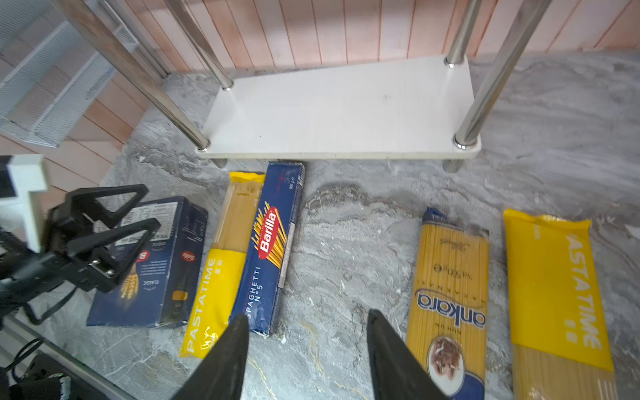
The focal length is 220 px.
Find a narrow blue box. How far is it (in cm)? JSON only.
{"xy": [281, 197], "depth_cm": 39.0}
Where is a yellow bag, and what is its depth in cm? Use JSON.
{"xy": [216, 292], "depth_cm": 35.8}
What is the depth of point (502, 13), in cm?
41.7
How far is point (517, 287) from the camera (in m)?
0.276
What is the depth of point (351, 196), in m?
0.402
